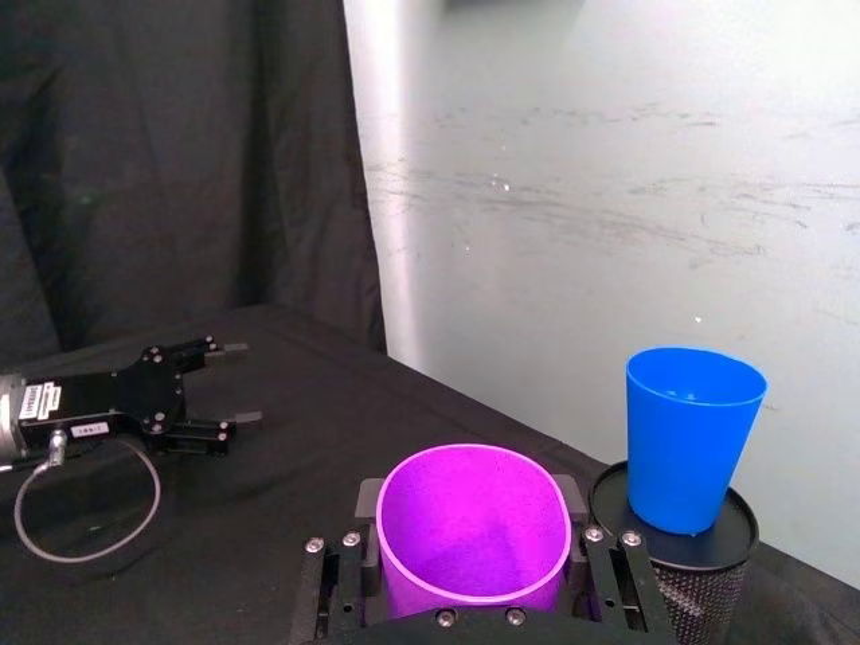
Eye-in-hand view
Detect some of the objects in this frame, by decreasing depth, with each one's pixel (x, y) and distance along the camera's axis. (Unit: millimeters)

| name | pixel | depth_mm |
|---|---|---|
| black mesh container | [700, 577] | 246 |
| blue cup | [692, 413] | 233 |

